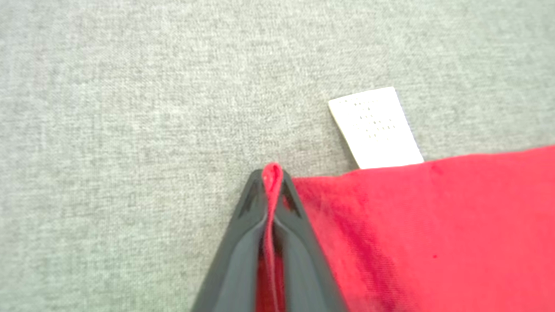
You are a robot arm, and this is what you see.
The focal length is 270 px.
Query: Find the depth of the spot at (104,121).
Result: 8.8 centimetres
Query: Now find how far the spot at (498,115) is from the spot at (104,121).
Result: 14.8 centimetres
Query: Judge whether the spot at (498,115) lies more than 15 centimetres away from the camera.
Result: No
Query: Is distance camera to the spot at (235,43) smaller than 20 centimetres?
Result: Yes
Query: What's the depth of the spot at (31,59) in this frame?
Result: 9.2 centimetres
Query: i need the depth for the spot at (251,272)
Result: 6.5 centimetres
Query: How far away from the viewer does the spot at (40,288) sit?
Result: 7.2 centimetres
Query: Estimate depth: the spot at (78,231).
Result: 7.8 centimetres
